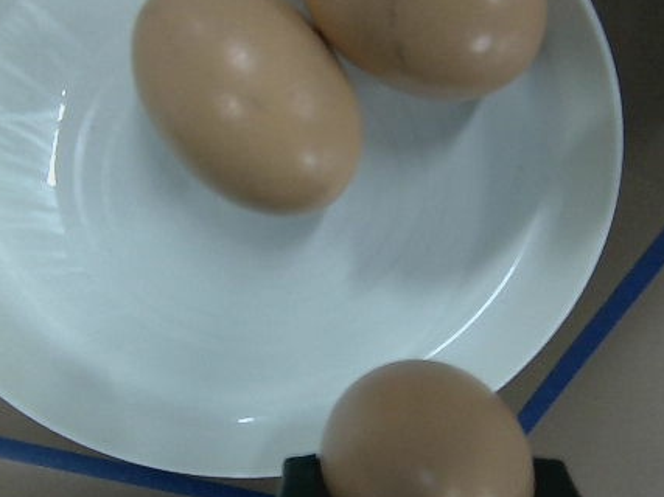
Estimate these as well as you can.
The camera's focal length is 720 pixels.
Say the depth of point 321,255.
[A] 2.0 cm [B] 4.4 cm [C] 9.7 cm [D] 21.3 cm
D
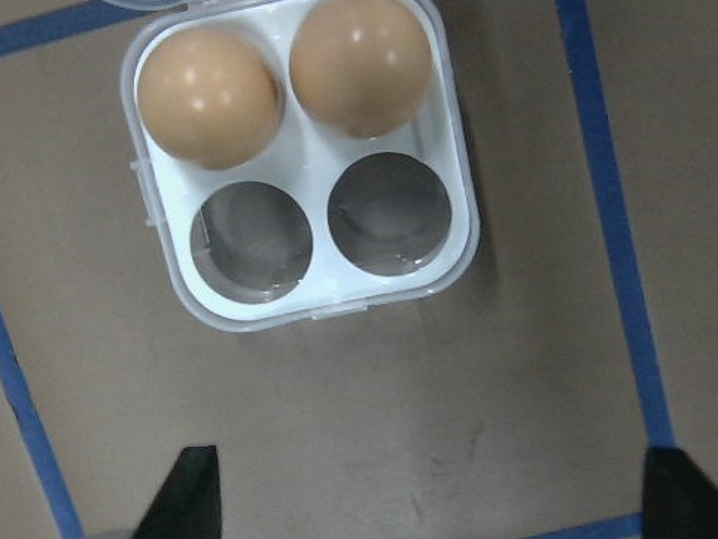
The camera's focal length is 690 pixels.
Say the depth of point 26,100.
[A] 25.0 cm [B] 13.0 cm
A
